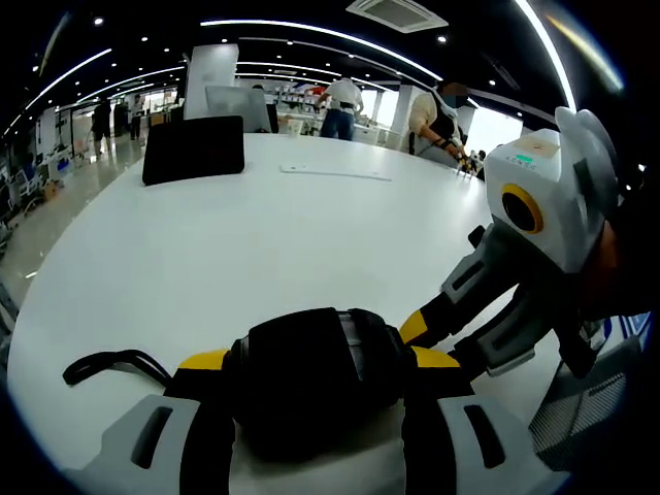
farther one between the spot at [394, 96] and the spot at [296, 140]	The spot at [394, 96].
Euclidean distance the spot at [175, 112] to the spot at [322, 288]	5.19 m.
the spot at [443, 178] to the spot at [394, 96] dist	5.92 m.
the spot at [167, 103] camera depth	3.14 m.
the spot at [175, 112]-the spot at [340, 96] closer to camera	The spot at [340, 96].
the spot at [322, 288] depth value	0.22 m.
